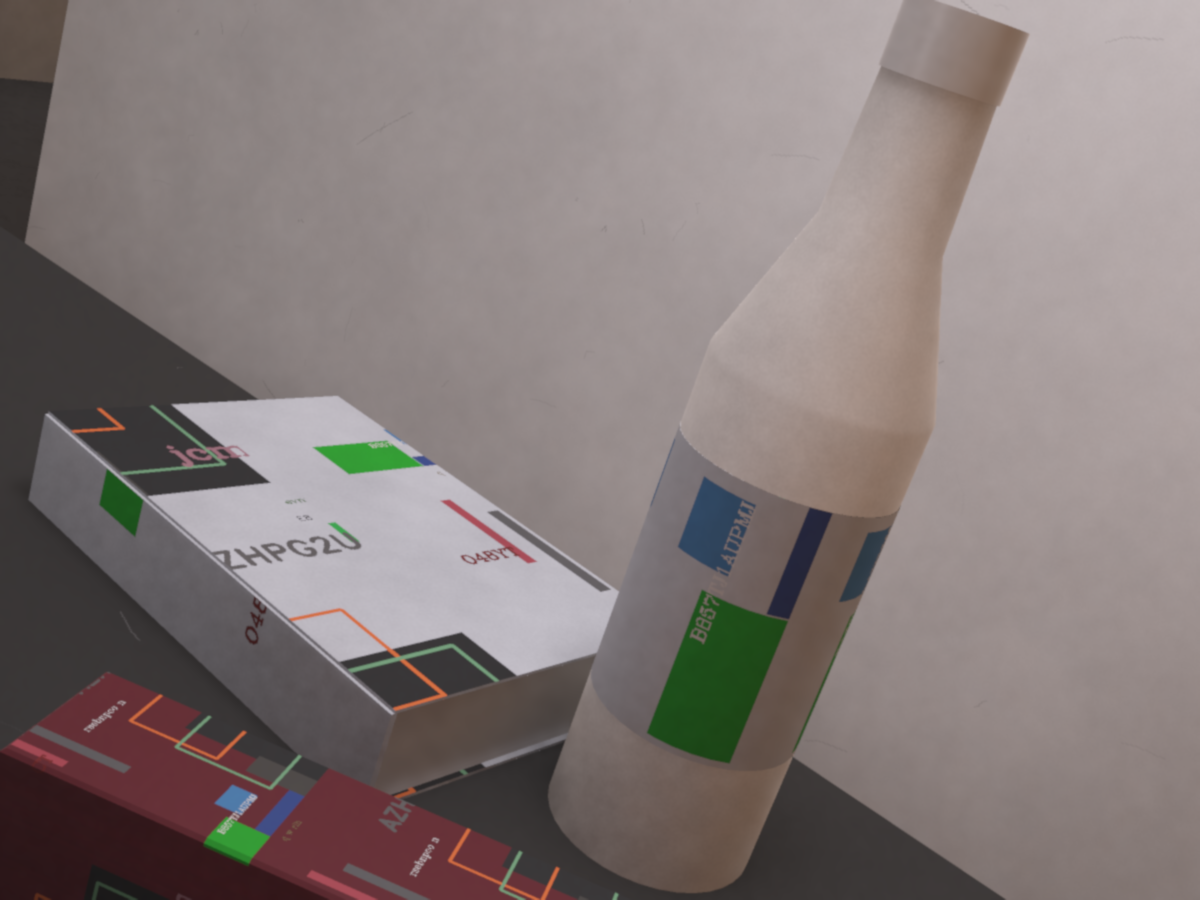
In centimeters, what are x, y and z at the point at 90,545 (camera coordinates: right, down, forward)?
(-15.8, 3.0, 43.3)

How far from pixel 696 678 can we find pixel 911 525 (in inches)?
12.46

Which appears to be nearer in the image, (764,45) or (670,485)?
(670,485)

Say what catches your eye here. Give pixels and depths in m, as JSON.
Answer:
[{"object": "book", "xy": [332, 580], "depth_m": 0.402}]

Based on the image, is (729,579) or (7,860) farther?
(729,579)

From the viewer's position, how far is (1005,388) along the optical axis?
2.003 feet

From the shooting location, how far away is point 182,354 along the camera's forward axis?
2.013 ft

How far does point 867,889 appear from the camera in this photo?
0.401 metres

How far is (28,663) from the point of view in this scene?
0.375 m

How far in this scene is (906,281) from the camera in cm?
32.6

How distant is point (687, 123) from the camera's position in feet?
2.267

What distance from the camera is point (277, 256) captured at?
2.865 feet

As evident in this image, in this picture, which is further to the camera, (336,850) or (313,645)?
(313,645)

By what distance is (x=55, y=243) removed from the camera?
1.009 meters

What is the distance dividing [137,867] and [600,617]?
191 mm

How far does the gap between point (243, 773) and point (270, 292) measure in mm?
634

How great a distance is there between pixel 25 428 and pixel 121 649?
0.143 meters

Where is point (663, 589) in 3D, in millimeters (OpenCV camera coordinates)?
(16, 35, 352)
